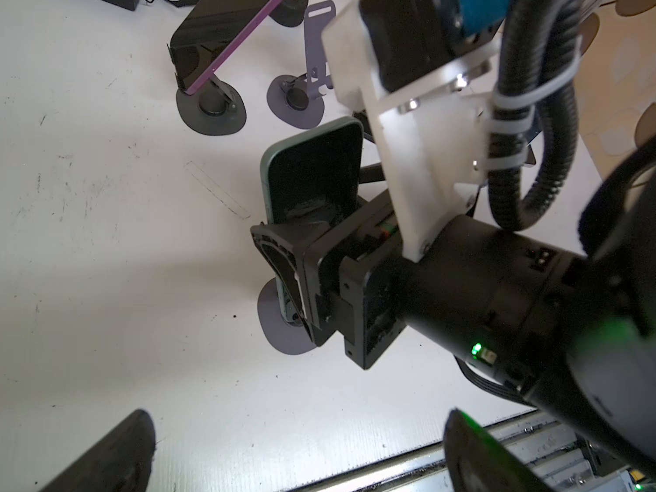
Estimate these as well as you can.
Approaching the metal rail at pixel (426, 486) to sweep it apart from the green-edged phone at pixel (312, 181): come at it from the left or right, in camera terms? Format: JSON
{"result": "left"}
Sliding the metal rail at pixel (426, 486) toward the green-edged phone at pixel (312, 181)? Push it right or left, as the camera sees it? Format: JSON
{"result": "left"}
